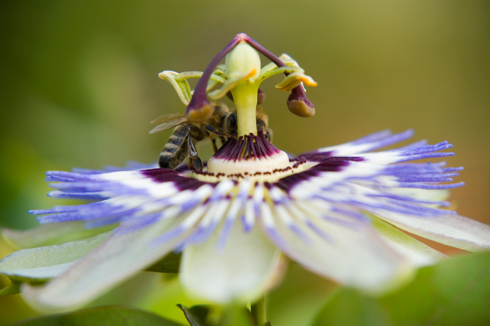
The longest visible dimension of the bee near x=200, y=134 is 1.4 centimetres.
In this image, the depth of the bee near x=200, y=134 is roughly 8.7 centimetres.
